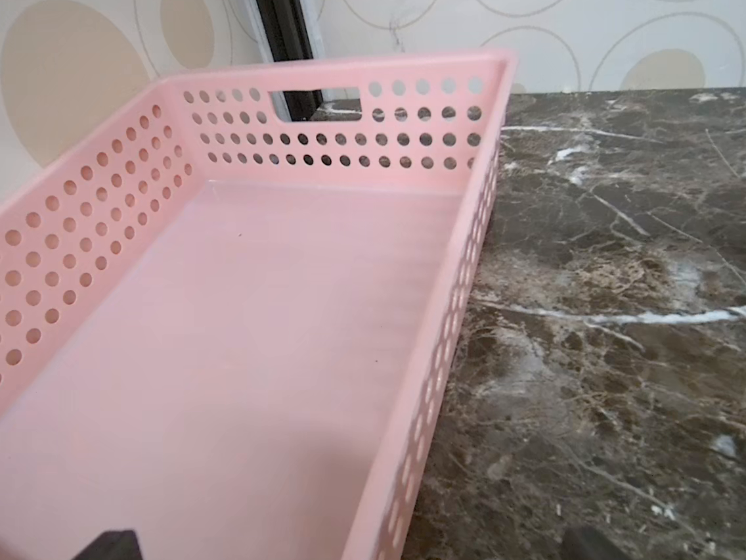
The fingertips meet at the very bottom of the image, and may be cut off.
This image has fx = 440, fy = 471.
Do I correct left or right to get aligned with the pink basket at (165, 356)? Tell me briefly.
From what I can see, left.
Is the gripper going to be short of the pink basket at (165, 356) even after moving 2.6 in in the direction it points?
Yes
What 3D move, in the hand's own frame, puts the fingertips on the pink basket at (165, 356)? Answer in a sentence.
Move the gripper 4.0 in left, 1.9 in down and 5.7 in forward.
